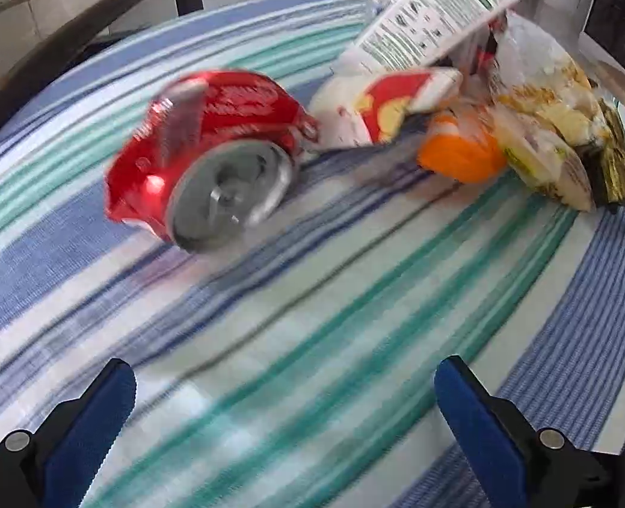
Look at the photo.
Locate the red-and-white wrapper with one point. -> (382, 106)
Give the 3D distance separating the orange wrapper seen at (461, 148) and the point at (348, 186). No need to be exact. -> Roughly 56 millimeters in a straight line.
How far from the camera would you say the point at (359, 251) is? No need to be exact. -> Estimated at 150 millimeters.
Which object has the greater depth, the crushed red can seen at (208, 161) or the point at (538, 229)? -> I'd go with the point at (538, 229).
